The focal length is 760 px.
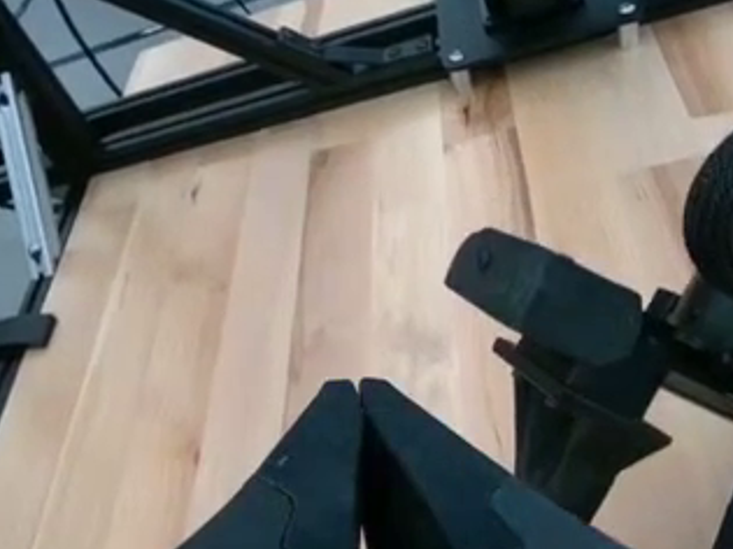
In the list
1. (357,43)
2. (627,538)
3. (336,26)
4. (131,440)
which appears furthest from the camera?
(336,26)

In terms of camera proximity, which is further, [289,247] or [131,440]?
[289,247]

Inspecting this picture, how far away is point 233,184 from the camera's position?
1.764 feet

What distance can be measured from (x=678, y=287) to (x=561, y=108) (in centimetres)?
15.6

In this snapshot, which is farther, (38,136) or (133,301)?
(38,136)

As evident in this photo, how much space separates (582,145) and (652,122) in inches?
1.57

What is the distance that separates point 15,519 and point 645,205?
0.381m

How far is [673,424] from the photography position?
12.98 inches

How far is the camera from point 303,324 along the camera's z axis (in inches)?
16.95

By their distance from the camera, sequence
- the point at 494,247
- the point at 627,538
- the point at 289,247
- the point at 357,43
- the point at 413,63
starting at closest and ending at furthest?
the point at 494,247 < the point at 627,538 < the point at 289,247 < the point at 413,63 < the point at 357,43

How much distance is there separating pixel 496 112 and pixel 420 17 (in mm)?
116

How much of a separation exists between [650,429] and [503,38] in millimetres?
364

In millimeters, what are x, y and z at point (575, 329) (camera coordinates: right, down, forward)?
(51, 14, 193)

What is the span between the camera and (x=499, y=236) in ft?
0.678

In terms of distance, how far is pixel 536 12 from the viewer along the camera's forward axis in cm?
50.7

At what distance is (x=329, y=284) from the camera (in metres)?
0.444

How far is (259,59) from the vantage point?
530 mm

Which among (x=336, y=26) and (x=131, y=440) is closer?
(x=131, y=440)

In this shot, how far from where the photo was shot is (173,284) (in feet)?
1.597

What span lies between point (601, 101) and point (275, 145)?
0.733ft

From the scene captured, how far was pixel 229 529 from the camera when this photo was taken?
0.204ft

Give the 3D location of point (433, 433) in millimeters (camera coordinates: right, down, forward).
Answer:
(7, 18, 87)

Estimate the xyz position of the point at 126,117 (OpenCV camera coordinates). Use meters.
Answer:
(-0.201, -0.131, 0.616)
